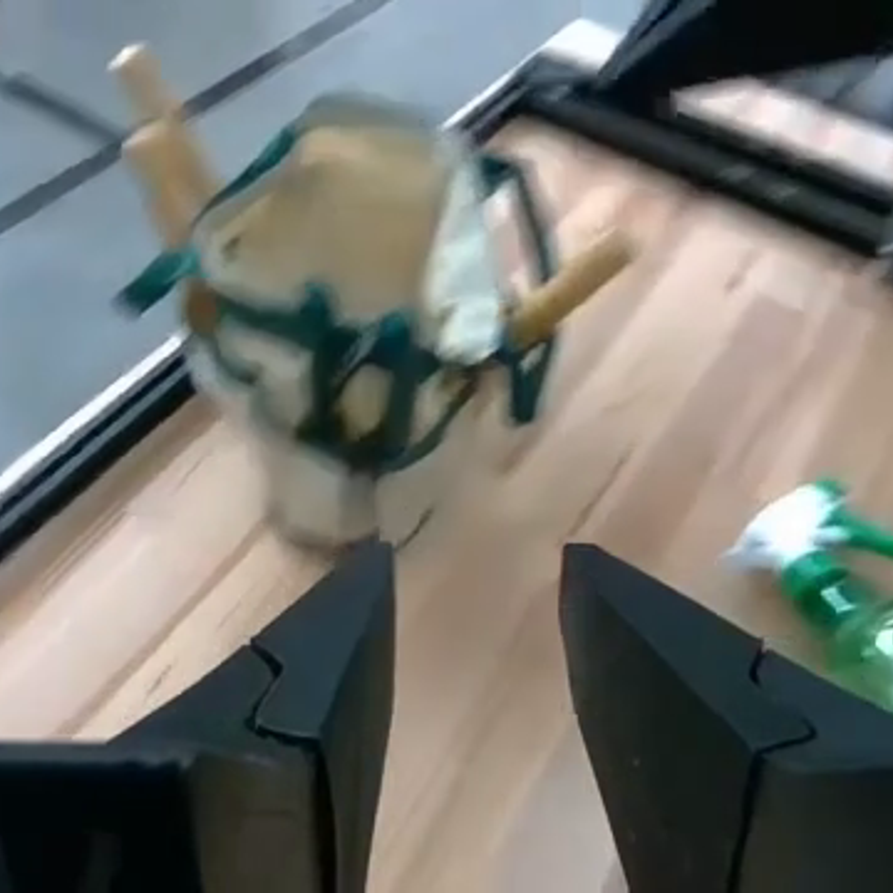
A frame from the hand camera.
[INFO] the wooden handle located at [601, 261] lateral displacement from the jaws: right by 6.7 centimeters
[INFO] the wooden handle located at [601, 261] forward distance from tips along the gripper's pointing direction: 23.2 centimeters
